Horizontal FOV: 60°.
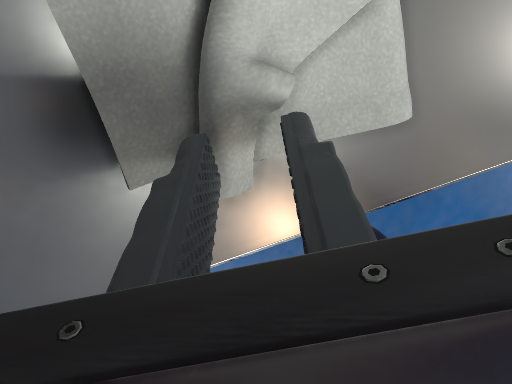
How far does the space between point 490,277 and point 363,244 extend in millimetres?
20

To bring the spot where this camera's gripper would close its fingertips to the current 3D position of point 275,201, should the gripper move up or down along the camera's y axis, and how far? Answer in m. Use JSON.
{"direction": "down", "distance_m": 0.023}

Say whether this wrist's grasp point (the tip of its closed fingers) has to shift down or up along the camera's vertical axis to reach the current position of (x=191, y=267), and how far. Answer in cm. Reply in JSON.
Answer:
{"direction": "down", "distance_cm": 3.8}

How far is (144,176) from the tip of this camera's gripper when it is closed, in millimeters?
59

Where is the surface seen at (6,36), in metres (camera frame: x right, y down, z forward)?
(-0.100, -0.062, 0.176)

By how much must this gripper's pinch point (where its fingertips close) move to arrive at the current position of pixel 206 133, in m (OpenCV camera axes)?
(-0.019, -0.008, 0.008)

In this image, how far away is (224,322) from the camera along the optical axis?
0.066 m

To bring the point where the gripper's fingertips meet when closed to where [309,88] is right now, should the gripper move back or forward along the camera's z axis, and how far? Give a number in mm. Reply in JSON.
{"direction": "forward", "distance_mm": 36}

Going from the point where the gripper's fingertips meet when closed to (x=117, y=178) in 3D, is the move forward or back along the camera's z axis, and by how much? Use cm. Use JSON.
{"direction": "forward", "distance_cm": 2.9}

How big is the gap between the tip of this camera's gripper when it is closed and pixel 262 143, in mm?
37

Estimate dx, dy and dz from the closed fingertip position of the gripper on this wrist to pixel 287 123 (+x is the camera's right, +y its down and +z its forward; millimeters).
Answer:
(15, -8, -17)

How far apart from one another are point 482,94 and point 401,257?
0.803ft

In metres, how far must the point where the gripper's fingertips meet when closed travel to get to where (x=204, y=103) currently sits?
0.028

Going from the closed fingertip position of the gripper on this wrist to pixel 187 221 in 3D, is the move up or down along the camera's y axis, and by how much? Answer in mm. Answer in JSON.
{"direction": "down", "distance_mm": 26}

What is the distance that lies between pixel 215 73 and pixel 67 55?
0.211 ft

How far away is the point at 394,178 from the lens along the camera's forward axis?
274 millimetres

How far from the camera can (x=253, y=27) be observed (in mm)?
183

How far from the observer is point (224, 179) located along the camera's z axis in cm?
20.2

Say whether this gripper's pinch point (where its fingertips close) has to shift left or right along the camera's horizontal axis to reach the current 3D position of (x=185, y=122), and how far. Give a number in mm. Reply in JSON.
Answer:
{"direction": "left", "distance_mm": 31}

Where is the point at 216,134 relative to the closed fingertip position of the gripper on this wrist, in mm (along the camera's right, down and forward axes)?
(-14, -7, 6)
